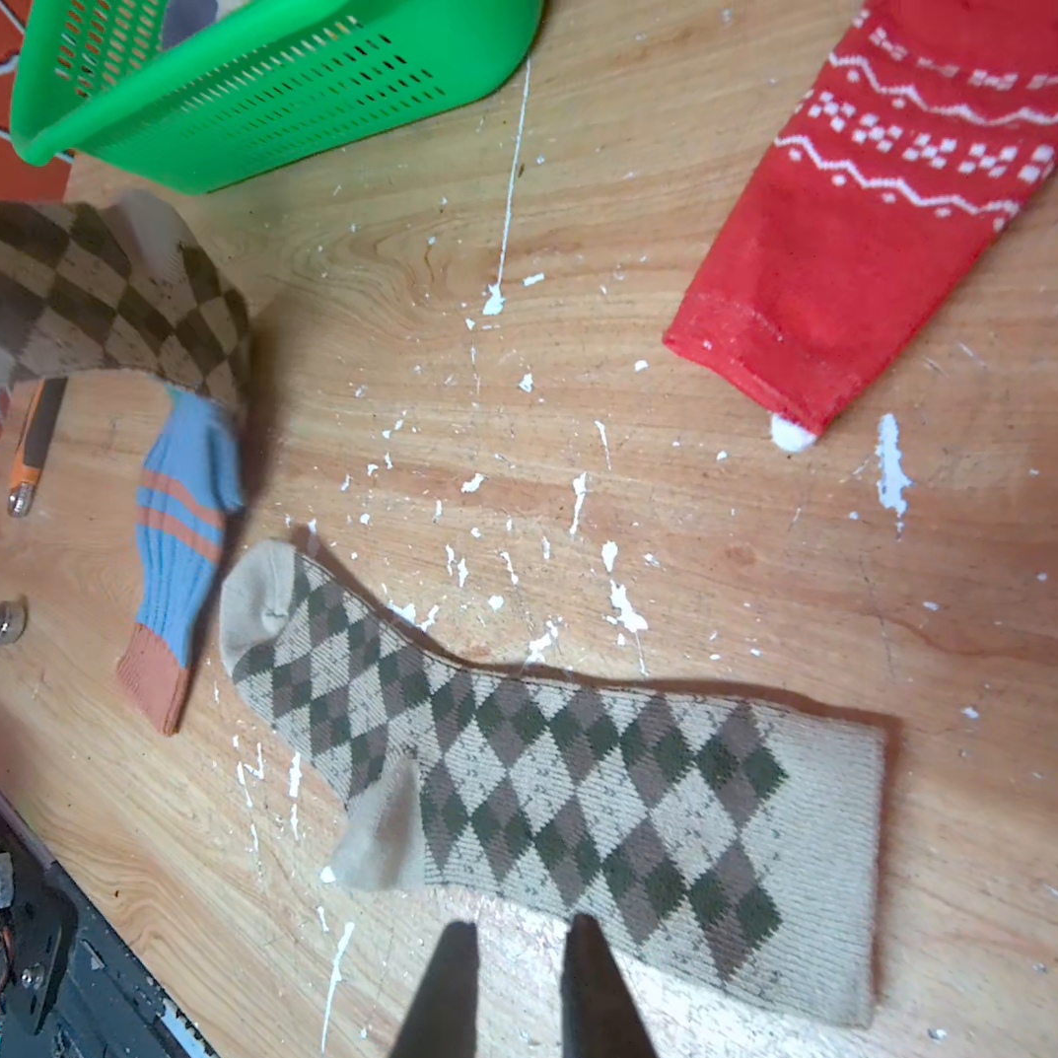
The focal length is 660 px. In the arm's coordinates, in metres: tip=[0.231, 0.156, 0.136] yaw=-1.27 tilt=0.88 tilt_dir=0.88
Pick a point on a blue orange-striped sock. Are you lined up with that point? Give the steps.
Blue orange-striped sock: pixel (190, 470)
Going straight down, the gripper lands at: (761, 853)
Error right in the image ≈ -0.288 m
Error up in the image ≈ 0.168 m
Image right, in the arm's axes = (cos(yaw), sin(yaw)) = (cos(-1.27), sin(-1.27)) = (0.296, -0.955)
Image up, in the arm's axes = (-sin(yaw), cos(yaw)) = (0.955, 0.296)
Move = error right × image right + error up × image up = -0.288 × (0.296, -0.955) + 0.168 × (0.955, 0.296) = (0.075, 0.325) m
Target = tip + move = (0.231, 0.156) + (0.075, 0.325) = (0.306, 0.481) m
Distance to move = √(0.075² + 0.325²) = 0.334 m
Lined up (within 0.02 m)? 0.334 ≥ 0.02, so no
